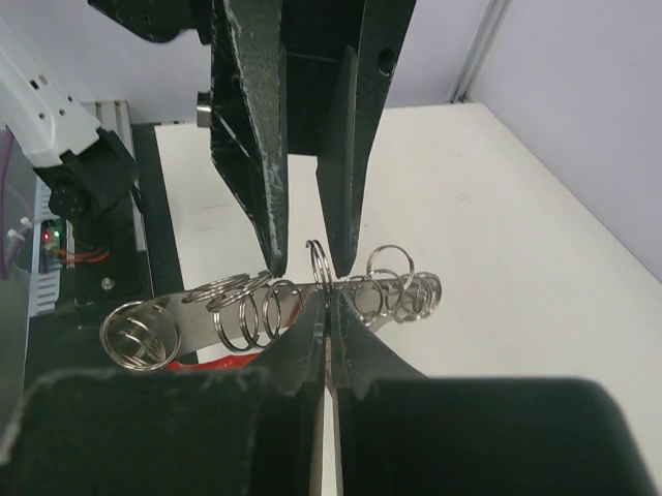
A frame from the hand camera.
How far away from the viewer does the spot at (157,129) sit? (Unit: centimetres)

66.7 cm

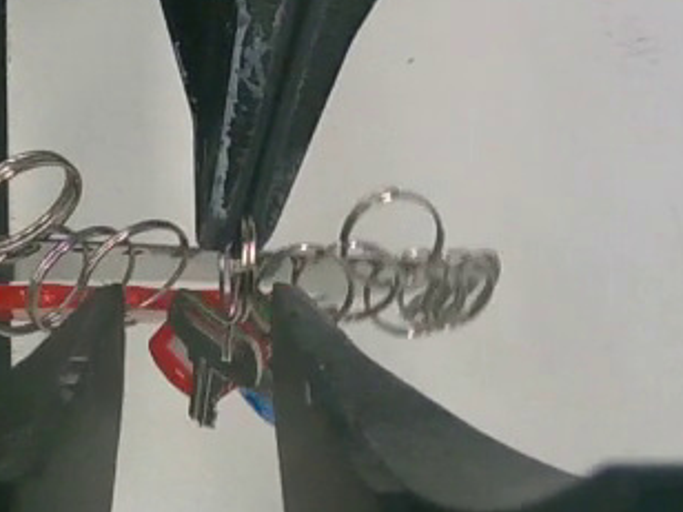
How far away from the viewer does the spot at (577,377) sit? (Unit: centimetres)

54.9 cm

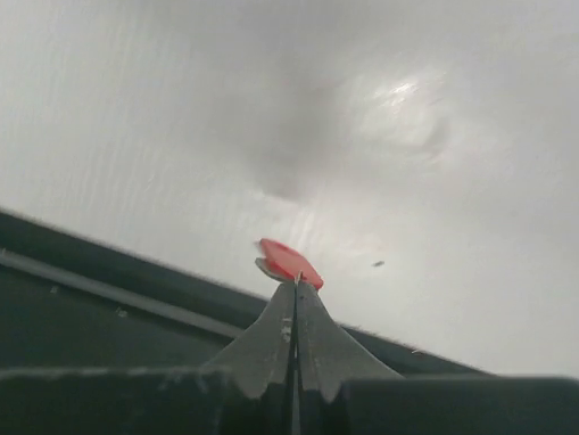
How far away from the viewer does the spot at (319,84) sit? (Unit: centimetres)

21.5 cm

